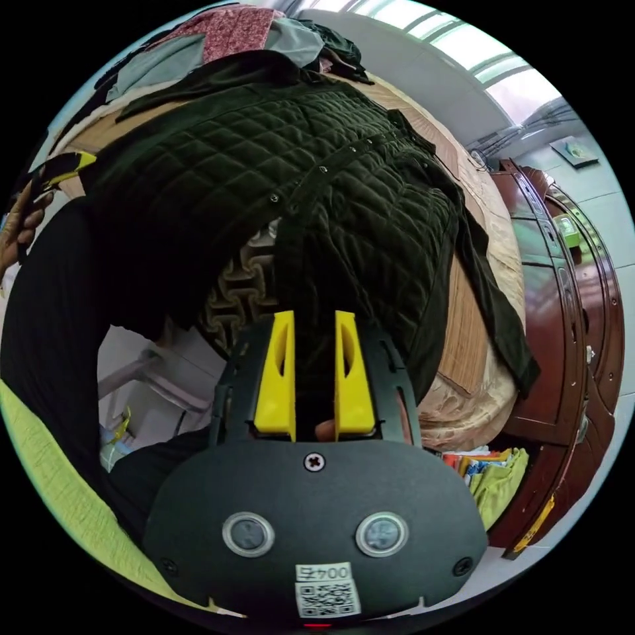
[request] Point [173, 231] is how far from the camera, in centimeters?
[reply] 14.8 centimeters.
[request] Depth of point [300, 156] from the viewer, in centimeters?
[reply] 19.7 centimeters.
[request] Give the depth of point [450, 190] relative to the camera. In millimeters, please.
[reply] 315 millimeters.
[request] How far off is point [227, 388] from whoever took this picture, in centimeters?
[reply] 7.1 centimeters.
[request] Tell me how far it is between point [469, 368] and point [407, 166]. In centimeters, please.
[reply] 45.8 centimeters.
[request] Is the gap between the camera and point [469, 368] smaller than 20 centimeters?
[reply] No.
